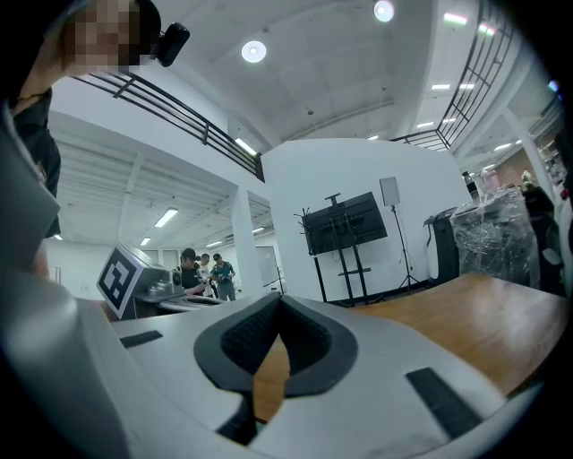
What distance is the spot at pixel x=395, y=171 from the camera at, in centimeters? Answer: About 184.0 centimeters from the camera.
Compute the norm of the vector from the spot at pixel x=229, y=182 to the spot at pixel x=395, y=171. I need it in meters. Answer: My estimate is 2.770 meters.
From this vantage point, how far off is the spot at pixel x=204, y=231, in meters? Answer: About 4.552 meters.
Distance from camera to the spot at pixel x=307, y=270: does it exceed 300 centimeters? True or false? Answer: false
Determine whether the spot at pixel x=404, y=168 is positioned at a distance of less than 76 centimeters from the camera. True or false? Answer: false
